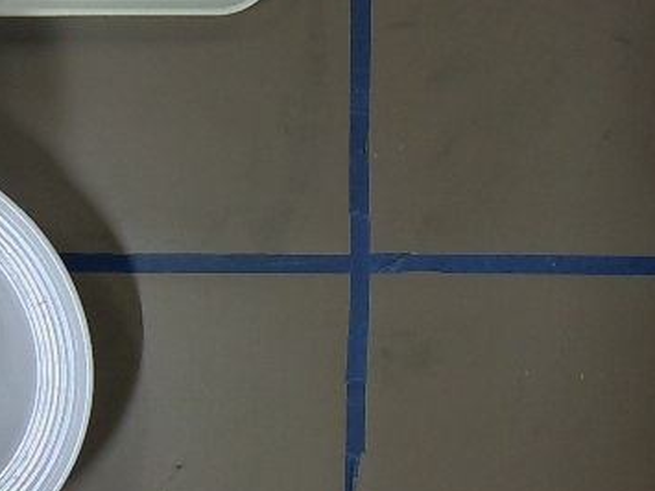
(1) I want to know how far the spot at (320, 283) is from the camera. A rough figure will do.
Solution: 17 in, roughly.
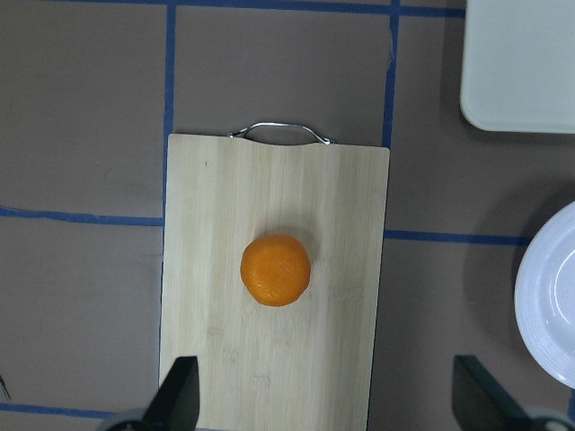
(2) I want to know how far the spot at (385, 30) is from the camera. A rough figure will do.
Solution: 18 in, roughly.
